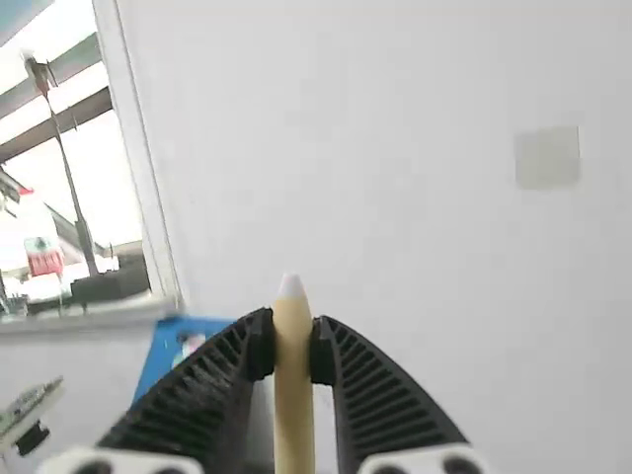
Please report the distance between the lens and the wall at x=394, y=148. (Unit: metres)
0.512m
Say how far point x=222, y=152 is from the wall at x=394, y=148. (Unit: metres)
0.255m
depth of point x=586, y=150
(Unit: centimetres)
42.3cm
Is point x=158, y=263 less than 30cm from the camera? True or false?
false
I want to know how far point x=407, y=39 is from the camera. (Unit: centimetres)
48.9cm
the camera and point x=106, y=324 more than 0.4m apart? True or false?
true
